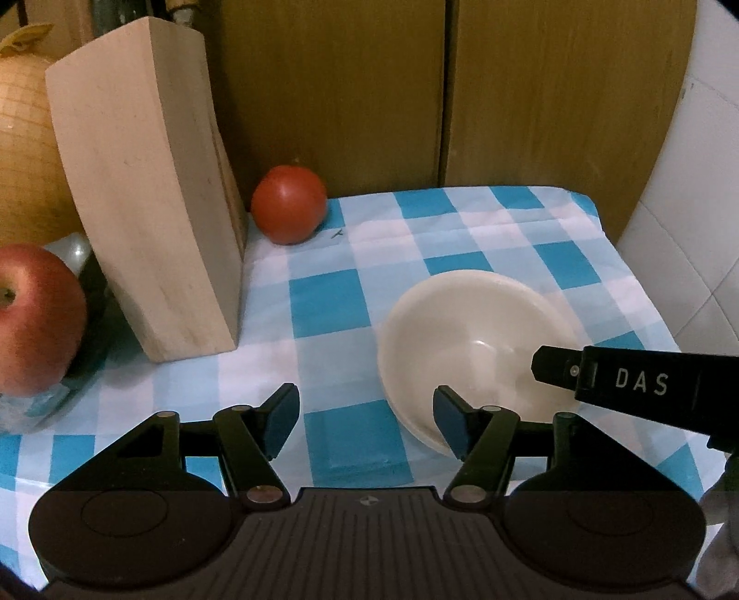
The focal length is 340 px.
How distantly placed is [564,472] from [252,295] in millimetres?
250

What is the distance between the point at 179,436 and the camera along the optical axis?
8.1 centimetres

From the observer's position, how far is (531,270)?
278mm

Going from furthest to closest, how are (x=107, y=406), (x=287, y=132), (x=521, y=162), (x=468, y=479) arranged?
(x=521, y=162) > (x=287, y=132) > (x=107, y=406) > (x=468, y=479)

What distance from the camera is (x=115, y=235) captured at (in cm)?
15.6

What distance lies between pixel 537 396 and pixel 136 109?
26.9 centimetres

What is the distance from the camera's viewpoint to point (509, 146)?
32.0 cm

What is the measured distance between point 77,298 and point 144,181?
72 millimetres

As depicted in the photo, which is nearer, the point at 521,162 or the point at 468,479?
the point at 468,479

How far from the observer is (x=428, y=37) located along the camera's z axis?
0.23 meters

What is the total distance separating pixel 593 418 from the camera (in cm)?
19.4

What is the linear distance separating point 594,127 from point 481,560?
1.471 feet

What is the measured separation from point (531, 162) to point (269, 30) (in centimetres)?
30.8

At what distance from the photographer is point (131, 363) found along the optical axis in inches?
8.87

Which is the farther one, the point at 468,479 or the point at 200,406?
the point at 200,406

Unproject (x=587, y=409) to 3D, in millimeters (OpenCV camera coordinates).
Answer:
(151, 67, 198)

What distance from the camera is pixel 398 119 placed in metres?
0.29

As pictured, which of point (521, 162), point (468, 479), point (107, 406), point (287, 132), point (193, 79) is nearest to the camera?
point (468, 479)

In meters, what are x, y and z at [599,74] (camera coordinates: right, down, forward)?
(0.255, -0.264, 0.246)

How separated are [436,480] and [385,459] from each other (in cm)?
3.2

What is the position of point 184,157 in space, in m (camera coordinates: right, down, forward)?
(-0.103, -0.087, 0.159)

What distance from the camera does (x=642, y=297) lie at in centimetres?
25.9
